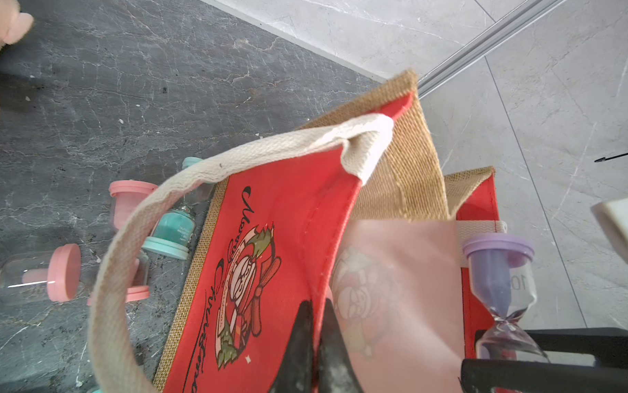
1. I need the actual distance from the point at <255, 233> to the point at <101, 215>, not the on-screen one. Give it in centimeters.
19.6
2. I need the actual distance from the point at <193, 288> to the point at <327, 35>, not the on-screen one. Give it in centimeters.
49.9
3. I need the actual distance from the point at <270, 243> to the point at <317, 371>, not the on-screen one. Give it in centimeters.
7.2
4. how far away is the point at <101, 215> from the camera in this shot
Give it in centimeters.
23.9
